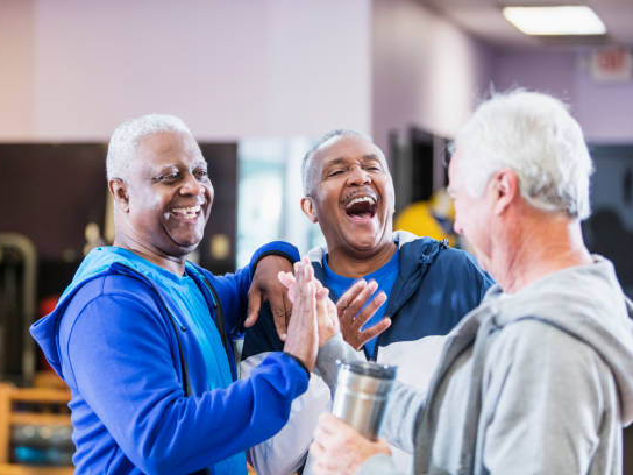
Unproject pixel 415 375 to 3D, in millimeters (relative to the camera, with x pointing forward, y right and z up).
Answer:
(1779, 202, -280)

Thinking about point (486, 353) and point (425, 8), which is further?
point (425, 8)

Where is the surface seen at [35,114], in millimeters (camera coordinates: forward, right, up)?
(5057, -1633, 713)

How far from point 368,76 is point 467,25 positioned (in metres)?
2.52

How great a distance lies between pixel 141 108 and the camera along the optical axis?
4922mm

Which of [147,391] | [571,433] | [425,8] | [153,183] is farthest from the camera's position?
[425,8]

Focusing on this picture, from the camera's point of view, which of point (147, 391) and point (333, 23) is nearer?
point (147, 391)

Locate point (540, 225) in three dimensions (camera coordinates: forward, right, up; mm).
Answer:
(1214, 310, 17)

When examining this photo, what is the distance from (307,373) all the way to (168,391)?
0.80 feet

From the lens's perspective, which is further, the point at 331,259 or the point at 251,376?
the point at 331,259

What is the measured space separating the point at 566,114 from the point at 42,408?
149 inches

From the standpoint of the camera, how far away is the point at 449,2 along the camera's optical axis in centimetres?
589

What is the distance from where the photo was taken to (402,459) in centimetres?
171

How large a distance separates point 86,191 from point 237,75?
1.04m

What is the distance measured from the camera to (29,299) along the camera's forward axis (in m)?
4.79

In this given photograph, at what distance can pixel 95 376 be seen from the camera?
4.69 ft

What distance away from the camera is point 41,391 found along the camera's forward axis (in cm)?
432

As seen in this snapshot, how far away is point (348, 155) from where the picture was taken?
2.00 metres

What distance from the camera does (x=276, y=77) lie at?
15.6 ft

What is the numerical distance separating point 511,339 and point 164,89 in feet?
13.2

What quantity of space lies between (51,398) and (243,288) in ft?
8.77

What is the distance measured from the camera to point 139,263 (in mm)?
1621

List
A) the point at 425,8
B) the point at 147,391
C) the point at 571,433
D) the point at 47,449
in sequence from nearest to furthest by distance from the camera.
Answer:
the point at 571,433, the point at 147,391, the point at 47,449, the point at 425,8
